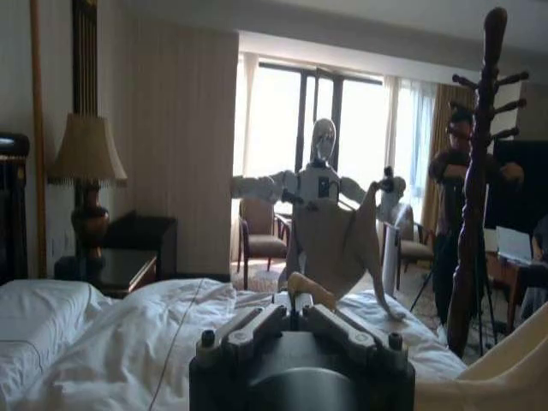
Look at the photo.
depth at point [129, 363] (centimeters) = 87.9
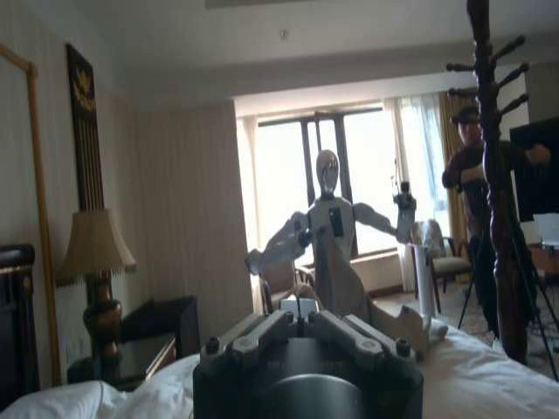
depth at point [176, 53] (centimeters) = 286.4
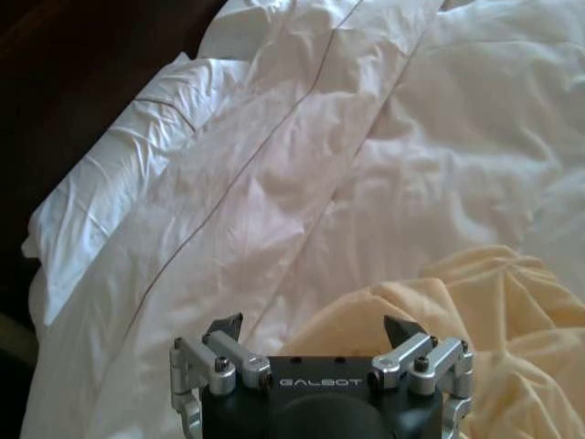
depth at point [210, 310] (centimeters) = 43.6
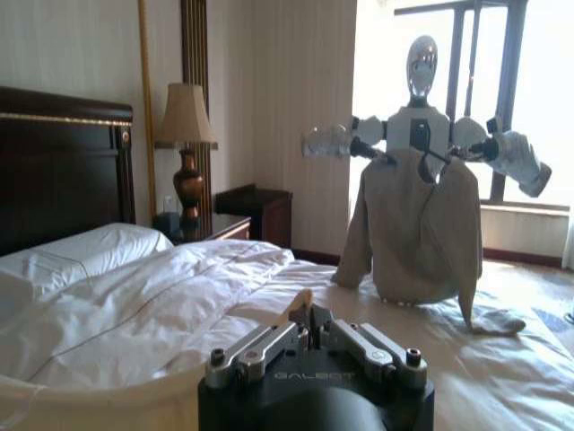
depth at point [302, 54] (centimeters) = 319.4
